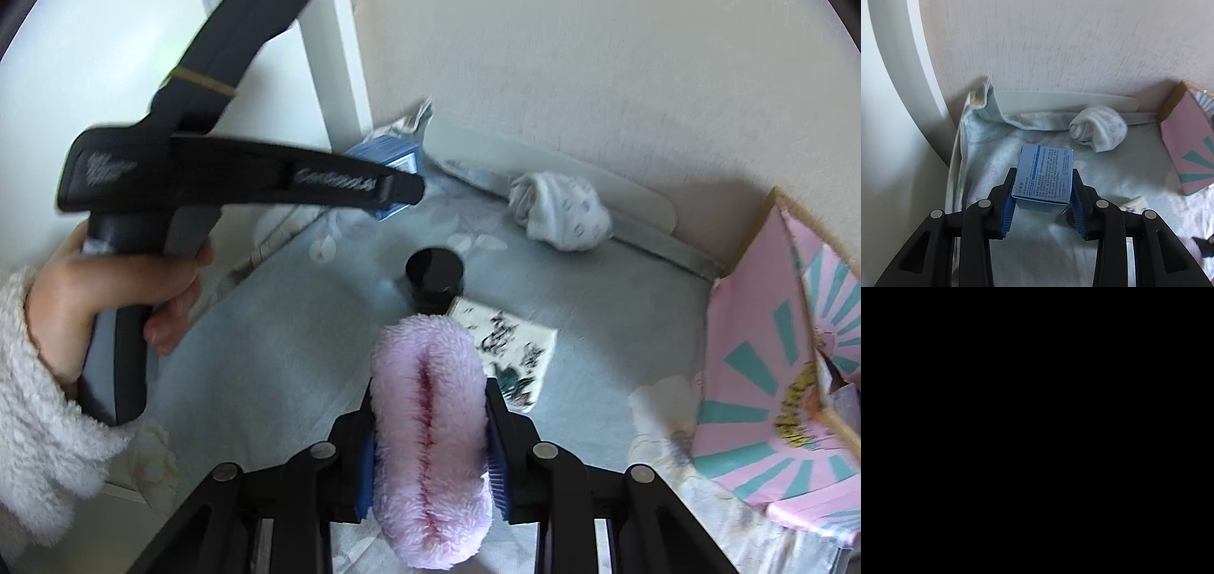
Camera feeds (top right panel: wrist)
<question>Is the blue box near x=1045, y=175 more than 200 mm from where the picture was taken?</question>
<answer>No.</answer>
<question>Tell me how far it is between the blue box near x=1045, y=175 and the point at x=1068, y=233. Measure in mm.</question>
<answer>It's about 96 mm.</answer>
<question>Estimate how far from the lens the point at x=1062, y=124 is. Measure in mm.</question>
<answer>Roughly 231 mm from the viewpoint.</answer>
<question>I want to know how far the point at x=1028, y=192 is from the point at x=1153, y=89. Measure in mm.</question>
<answer>Close to 241 mm.</answer>
<question>Depth of the point at x=1129, y=156 from the viewer in mm?</question>
<answer>The depth is 212 mm.</answer>
<question>What's the camera's distance to the point at x=1068, y=233 in mm?</question>
<answer>154 mm.</answer>
